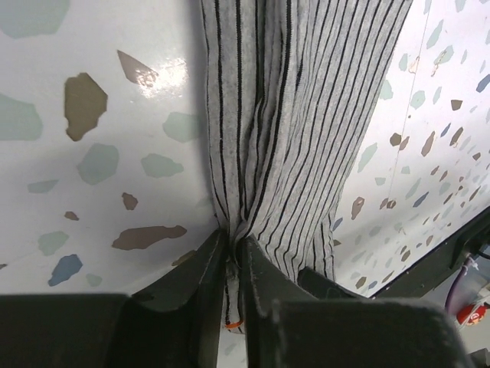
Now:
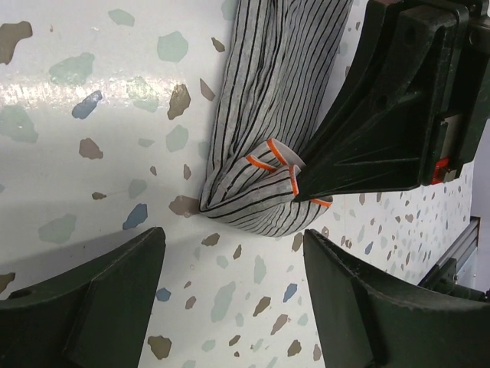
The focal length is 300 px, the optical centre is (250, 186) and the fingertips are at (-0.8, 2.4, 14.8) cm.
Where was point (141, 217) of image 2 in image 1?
[72, 268]
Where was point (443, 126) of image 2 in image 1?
out of view
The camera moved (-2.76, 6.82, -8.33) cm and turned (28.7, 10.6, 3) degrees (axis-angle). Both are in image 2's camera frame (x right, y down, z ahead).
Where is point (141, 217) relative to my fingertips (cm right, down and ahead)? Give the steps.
In image 1: (72, 268)
Lens distortion: small
Corrected for the turn = (72, 268) rotated by (-28.7, -10.6, -3) degrees = (-99, 537)
Disparity in y = 537 − 217 = 320 px
Pixels from centre = 537 − 186 = 351 px
Depth = (focal length × move down − pixels from centre × move ahead) / disparity = (300 × 6.82 − 351 × (-8.33)) / 320 = (2046 − (-2923.83)) / 320 = 4969.83 / 320 = 15.5 cm
Right of the camera = (x − centre x) × depth / focal length = (141 − 250) × 15.5 / 300 = -5.6 cm
Down from the camera = (y − centre y) × depth / focal length = (217 − 186) × 15.5 / 300 = 1.6 cm
Offset = (right, down, depth) − fingertips = (-5.6, 1.6, 15.5) − (-0.8, 2.4, 14.8) = (-4.8, -0.8, 0.7) cm
Between the fingers? maybe
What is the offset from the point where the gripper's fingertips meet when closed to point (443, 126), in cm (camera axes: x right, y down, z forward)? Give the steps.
In image 1: out of view, so can't triangulate
Depth by eye ≈ 15.5 cm
Right of the camera ≈ 10.2 cm
Down from the camera ≈ -3.1 cm
Offset = (right, down, depth) − fingertips = (10.2, -3.1, 15.5) − (-0.8, 2.4, 14.8) = (11.0, -5.5, 0.7) cm
Between the fingers? no
